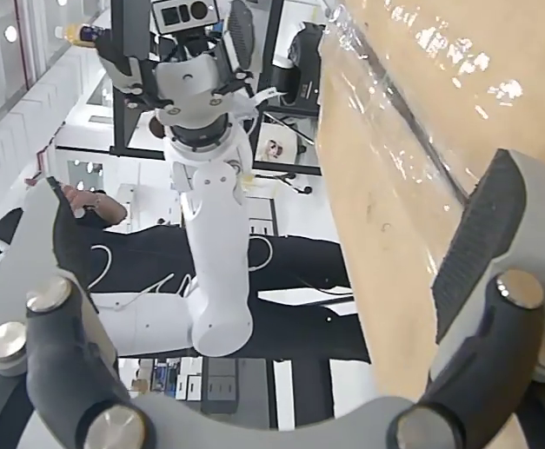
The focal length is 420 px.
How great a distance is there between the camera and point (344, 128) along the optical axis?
27.2 centimetres

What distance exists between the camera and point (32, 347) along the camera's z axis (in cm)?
7.6

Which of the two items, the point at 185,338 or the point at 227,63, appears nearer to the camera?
the point at 227,63

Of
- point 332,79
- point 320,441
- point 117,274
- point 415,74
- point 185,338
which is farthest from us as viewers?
point 117,274

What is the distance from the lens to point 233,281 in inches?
23.29

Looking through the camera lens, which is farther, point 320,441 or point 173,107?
point 173,107

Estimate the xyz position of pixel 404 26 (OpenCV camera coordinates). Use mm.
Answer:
(64, -94, 187)

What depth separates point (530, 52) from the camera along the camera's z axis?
4.43 inches

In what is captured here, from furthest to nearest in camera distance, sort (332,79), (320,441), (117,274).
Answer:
(117,274)
(332,79)
(320,441)

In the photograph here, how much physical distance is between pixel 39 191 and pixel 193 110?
0.281 m

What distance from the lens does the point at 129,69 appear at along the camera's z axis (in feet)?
1.062

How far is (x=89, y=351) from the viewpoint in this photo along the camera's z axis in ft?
0.251

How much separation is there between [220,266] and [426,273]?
424 millimetres

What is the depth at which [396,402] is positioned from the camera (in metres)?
0.068

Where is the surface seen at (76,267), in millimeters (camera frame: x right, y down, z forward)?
(-42, 9, 97)

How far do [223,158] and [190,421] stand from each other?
0.423 meters

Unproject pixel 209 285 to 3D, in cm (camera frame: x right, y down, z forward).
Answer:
(-8.2, 7.9, 58.6)

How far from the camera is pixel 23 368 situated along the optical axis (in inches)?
3.14

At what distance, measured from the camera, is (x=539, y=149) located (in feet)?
0.367

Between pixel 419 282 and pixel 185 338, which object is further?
pixel 185 338

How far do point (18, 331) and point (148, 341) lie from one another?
0.553m

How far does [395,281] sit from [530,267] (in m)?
0.127

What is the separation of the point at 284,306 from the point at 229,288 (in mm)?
499
